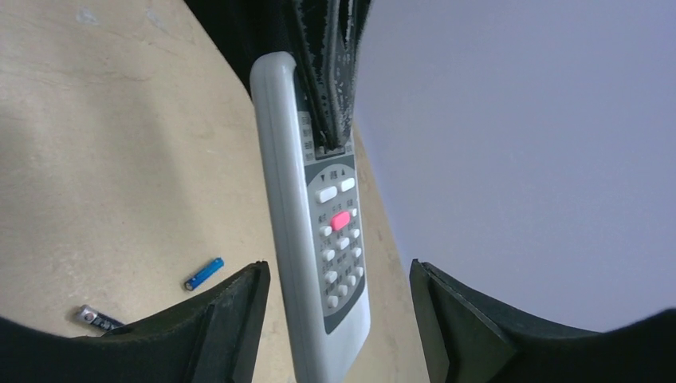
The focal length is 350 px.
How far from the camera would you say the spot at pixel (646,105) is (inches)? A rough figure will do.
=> Approximately 23 in.
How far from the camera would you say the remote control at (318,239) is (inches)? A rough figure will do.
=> Approximately 5 in.
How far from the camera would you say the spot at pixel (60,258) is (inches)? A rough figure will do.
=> Approximately 9 in.
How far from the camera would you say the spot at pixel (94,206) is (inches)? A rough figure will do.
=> Approximately 10 in.
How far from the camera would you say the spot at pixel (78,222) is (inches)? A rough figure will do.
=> Approximately 10 in.
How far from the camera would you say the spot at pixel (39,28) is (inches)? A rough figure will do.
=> Approximately 10 in.
